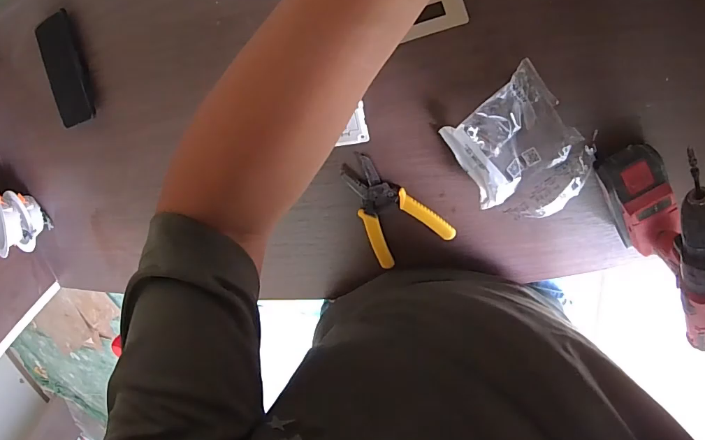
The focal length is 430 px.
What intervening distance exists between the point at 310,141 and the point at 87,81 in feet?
1.507

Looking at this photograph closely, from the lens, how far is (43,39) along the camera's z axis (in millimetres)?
458

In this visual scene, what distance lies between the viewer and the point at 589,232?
0.483 m

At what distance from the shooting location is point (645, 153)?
1.255 feet

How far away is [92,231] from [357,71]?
26.37 inches

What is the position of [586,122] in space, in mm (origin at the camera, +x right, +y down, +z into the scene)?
(258, -103, 416)

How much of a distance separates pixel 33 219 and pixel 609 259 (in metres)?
0.949

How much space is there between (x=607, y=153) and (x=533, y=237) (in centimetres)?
14.0

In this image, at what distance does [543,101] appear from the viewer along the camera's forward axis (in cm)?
38.6

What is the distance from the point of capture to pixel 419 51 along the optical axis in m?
0.412

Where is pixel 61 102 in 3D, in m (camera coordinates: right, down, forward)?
(-0.430, -0.146, 0.502)

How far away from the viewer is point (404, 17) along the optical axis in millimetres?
187

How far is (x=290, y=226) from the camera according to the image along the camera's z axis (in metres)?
0.574

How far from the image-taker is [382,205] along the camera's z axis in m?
0.513

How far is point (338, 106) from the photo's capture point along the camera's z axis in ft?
0.702

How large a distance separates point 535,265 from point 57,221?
82.3cm

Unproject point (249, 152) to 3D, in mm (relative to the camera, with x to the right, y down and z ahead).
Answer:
(-53, -33, 213)
